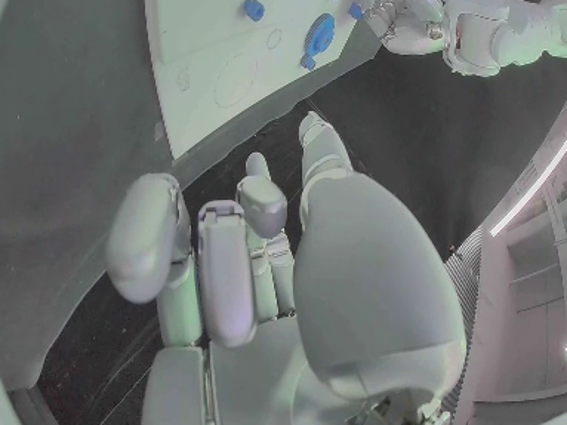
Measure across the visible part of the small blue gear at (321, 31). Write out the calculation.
Actual size ≈ 5.9 cm
Edge pixels: (310, 54), (330, 15)
Size in pixels = √((330 - 310)² + (54 - 15)²) = 44 px
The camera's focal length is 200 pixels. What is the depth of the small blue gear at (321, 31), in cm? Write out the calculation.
Distance from the camera = focal length · actual size / size in pixels = 200 · 5.9 / 44 = 26.8 cm
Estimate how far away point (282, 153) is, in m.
0.871
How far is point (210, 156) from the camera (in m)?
0.275
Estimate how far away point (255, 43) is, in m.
0.190
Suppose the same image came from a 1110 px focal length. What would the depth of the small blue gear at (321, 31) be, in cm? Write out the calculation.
Distance from the camera = focal length · actual size / size in pixels = 1110 · 5.9 / 44 = 148.8 cm
